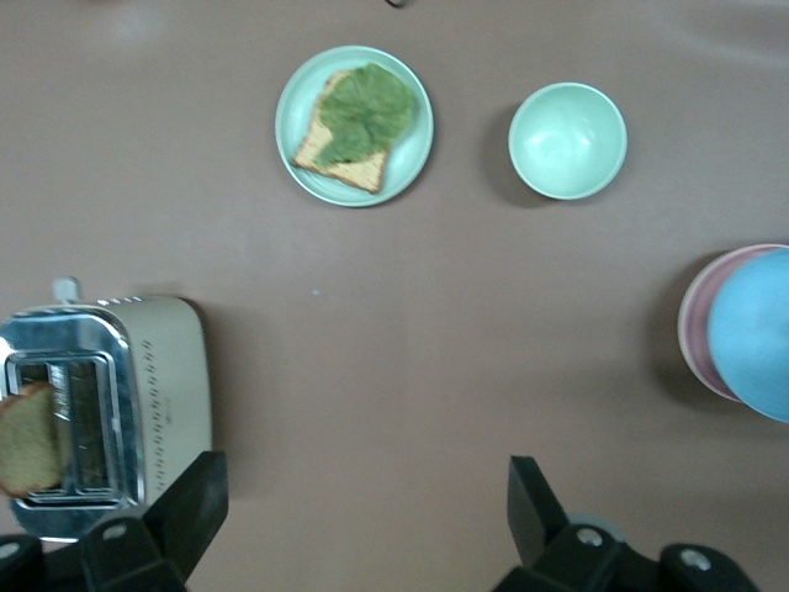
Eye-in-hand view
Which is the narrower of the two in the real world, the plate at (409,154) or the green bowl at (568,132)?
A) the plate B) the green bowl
B)
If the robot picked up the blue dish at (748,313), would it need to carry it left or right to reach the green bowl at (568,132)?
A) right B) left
B)
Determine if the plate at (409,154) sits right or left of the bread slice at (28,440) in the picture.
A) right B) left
A)
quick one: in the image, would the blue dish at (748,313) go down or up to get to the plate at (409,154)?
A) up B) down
A)
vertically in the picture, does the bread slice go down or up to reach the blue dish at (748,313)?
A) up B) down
A)
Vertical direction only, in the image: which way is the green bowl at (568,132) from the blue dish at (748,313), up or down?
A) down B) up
B)
